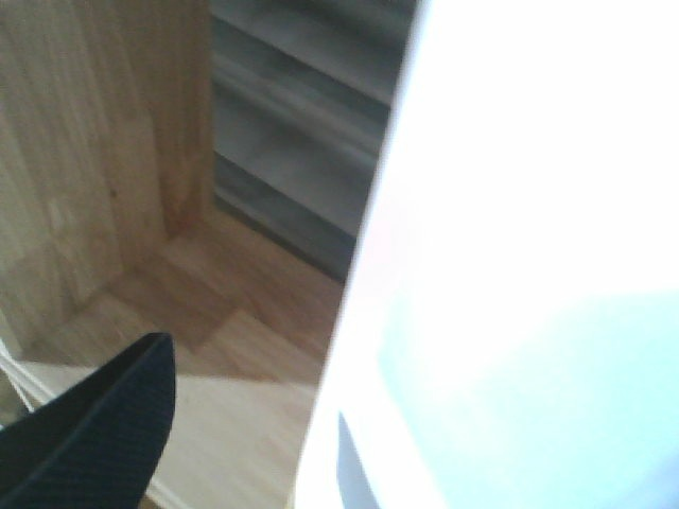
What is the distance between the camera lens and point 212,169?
679mm

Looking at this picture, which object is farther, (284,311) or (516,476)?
(284,311)

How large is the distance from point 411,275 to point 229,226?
633 mm

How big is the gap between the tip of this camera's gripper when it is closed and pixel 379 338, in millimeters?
16

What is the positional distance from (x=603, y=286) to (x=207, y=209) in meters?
0.676

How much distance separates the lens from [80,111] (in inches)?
18.72

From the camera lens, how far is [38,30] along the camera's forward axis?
0.405 meters

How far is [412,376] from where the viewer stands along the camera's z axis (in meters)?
0.126

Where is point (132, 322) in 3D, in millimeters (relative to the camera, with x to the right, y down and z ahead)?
(-238, 97, 603)

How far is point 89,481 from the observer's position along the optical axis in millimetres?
82

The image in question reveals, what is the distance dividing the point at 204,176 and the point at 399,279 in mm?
597

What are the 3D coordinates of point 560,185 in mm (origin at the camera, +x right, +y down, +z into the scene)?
(33, -8, 80)

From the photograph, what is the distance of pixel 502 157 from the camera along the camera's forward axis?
83mm

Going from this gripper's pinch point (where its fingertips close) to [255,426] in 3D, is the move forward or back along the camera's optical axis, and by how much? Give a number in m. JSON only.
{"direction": "forward", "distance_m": 0.404}

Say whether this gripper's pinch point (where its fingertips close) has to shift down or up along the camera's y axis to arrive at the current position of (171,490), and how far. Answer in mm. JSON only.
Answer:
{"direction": "down", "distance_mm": 200}

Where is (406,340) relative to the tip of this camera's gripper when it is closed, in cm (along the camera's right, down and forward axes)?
(1.5, -0.6, 0.2)

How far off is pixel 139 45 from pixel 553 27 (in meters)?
0.489

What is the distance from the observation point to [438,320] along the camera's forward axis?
11.2 cm

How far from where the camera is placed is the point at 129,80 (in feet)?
1.635

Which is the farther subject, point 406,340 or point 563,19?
point 406,340

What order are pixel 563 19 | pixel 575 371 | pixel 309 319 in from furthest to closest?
pixel 309 319 > pixel 575 371 > pixel 563 19

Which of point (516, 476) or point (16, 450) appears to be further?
point (516, 476)

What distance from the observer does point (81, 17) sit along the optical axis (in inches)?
16.79

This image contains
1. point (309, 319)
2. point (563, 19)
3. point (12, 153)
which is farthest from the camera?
point (309, 319)

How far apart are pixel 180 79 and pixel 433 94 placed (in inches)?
20.16

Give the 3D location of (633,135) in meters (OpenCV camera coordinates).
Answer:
(0.039, -0.014, 0.070)

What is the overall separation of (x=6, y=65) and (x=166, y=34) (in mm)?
144
